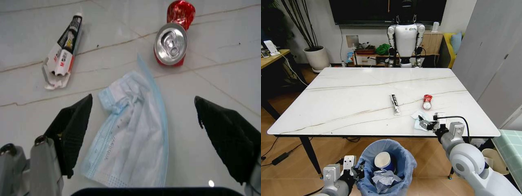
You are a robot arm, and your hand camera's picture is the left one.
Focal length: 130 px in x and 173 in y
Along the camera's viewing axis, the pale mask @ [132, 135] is 17 cm out.
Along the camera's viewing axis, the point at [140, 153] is 16 cm out.
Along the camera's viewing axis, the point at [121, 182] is 14 cm out.
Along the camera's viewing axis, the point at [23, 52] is 33 cm out.
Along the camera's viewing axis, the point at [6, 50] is 34 cm out.
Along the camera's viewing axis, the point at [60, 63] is 24 cm out.
